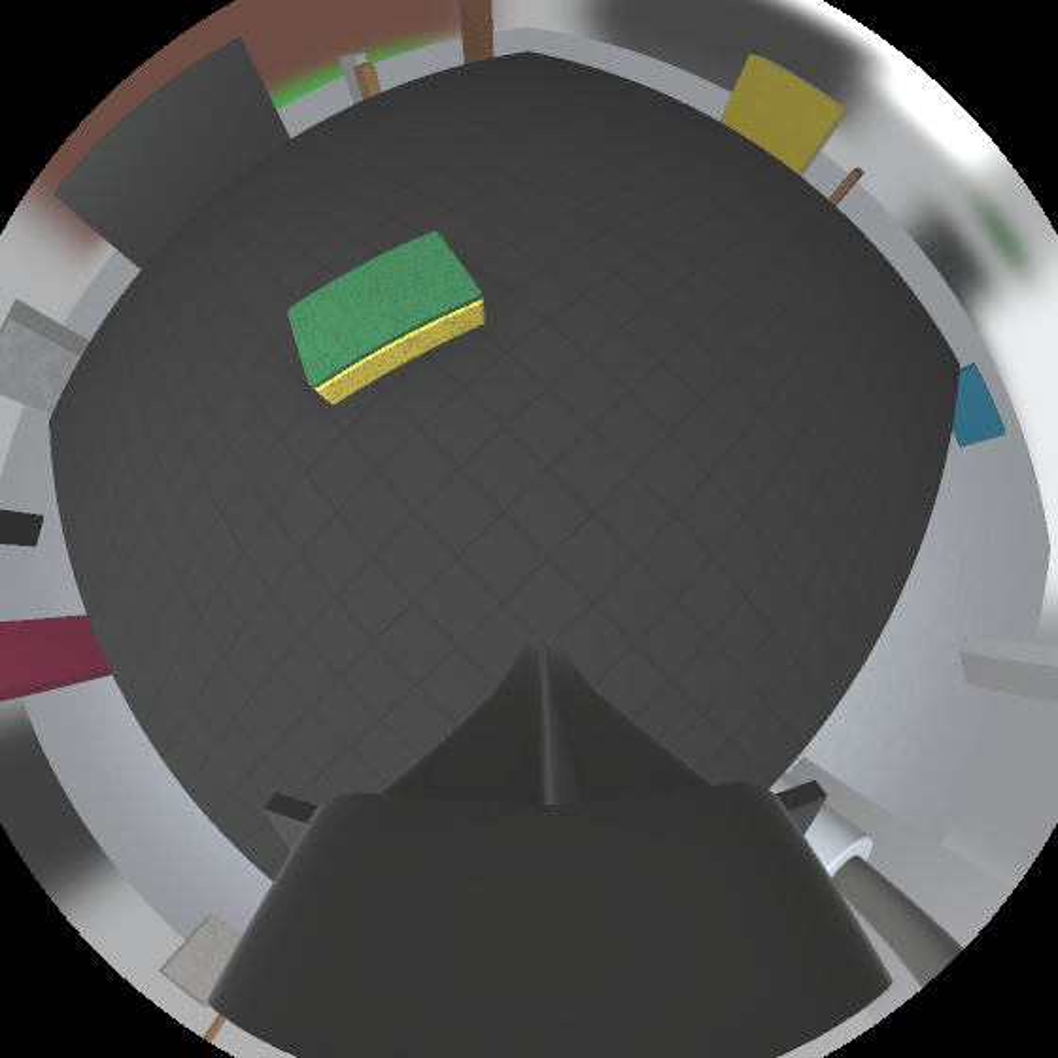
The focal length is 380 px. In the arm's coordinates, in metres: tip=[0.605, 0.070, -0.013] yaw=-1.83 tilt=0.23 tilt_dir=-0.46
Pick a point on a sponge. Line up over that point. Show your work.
Sponge: pixel (384, 316)
Going straight down, the gripper lands at: (534, 618)
Offset right in the picture ≈ -0.085 m
Offset up in the picture ≈ 0.175 m
Picture right, in the arm's axes = (cos(yaw), sin(yaw)) = (cos(-1.83), sin(-1.83)) = (-0.256, -0.967)
Picture up, in the arm's axes = (-sin(yaw), cos(yaw)) = (0.967, -0.256)
Move = offset right · picture right + offset up · picture up = -0.085 · (-0.256, -0.967) + 0.175 · (0.967, -0.256) = (0.191, 0.037) m
New position = tip + move = (0.605, 0.070) + (0.191, 0.037) = (0.796, 0.107) m
Length of the move = √(0.191² + 0.037²) = 0.195 m
Lined up before moving (within 0.02 m)? 0.195 ≥ 0.02, so no
